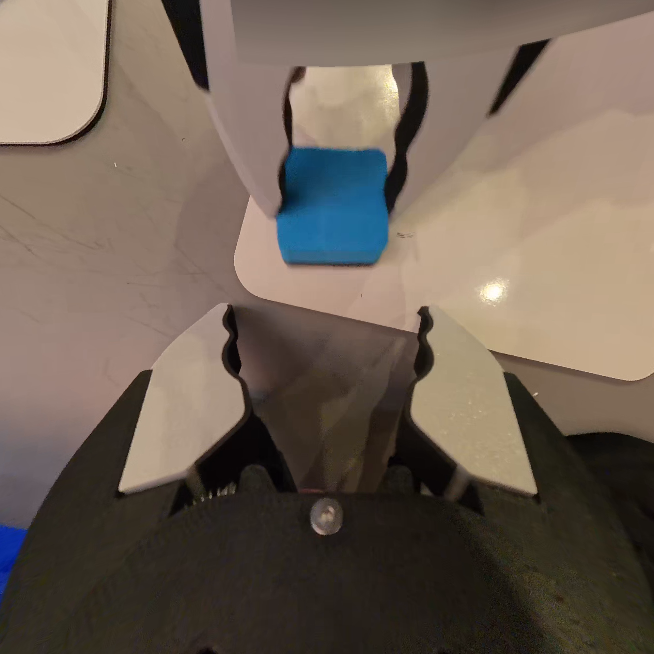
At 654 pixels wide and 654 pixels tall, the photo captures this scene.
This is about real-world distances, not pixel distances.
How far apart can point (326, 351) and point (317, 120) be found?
0.420 ft

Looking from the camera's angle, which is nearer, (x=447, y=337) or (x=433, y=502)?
(x=433, y=502)

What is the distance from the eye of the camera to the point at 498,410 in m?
0.073

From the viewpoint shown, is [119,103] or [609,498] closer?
[609,498]

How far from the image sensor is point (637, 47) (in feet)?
0.527

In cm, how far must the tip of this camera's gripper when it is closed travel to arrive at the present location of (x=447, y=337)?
6.2

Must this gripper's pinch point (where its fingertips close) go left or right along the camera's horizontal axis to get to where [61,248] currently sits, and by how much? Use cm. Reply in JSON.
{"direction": "left", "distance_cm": 13.7}

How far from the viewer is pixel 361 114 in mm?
153

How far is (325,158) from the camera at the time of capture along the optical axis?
0.416 ft

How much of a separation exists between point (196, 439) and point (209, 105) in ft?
0.316

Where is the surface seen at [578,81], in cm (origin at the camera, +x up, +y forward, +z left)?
(14.1, 15.8, -14.5)

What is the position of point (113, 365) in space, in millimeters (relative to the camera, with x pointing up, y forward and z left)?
(-19, 136, 106)

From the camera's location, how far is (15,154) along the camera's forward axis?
0.146 m

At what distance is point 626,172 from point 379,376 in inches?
7.06

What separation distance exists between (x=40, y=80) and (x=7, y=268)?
0.337ft

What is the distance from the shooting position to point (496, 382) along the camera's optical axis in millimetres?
82

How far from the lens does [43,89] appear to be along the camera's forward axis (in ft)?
0.480

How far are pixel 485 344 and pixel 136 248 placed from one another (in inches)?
7.37

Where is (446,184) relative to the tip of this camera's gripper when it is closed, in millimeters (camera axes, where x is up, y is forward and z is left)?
(67, 7, -65)

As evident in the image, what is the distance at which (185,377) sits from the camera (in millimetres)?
83

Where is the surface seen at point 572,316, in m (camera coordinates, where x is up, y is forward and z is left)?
(0.005, 0.144, -0.129)

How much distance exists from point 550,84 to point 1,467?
13.75 inches

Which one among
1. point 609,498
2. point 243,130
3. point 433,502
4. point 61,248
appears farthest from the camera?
point 61,248

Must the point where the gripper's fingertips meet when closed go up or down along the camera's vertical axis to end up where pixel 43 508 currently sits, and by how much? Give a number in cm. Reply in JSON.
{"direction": "down", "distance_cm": 4.6}

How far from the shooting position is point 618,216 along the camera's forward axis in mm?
150

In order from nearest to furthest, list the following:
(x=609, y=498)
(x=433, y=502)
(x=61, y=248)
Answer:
1. (x=433, y=502)
2. (x=609, y=498)
3. (x=61, y=248)
